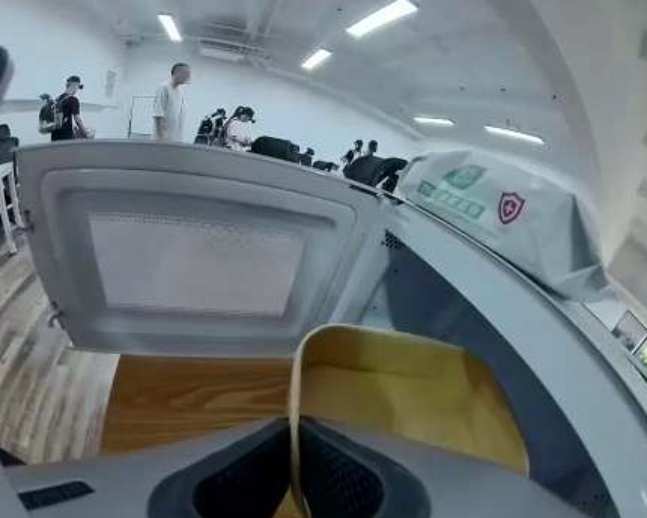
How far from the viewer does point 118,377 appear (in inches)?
7.25

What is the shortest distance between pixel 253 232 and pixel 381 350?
15.2cm

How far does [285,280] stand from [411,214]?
0.147 m

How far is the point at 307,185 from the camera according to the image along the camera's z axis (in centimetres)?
20.3

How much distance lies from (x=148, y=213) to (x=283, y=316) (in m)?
0.192

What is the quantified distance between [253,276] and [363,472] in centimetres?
21.0

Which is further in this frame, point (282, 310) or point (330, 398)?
point (282, 310)

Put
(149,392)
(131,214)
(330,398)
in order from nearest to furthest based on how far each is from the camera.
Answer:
(330,398)
(131,214)
(149,392)

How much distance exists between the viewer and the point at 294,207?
0.688 ft

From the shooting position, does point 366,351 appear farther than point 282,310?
No

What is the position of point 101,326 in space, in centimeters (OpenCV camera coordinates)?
(-26.1, 6.7, 18.7)

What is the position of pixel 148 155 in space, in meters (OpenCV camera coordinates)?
(-0.131, -0.086, 0.144)

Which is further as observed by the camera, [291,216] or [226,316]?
[226,316]

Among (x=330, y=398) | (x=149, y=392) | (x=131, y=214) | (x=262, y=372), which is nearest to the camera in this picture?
(x=330, y=398)

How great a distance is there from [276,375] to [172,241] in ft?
0.723

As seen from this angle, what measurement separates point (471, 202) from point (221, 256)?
0.713 feet

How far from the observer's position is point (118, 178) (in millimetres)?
141

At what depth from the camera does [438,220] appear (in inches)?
6.85

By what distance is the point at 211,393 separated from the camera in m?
0.223

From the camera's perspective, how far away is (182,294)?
217mm

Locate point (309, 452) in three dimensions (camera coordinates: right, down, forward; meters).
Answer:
(-0.005, 0.085, 0.078)

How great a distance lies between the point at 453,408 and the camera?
142 millimetres

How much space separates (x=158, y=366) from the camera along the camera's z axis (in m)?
0.224
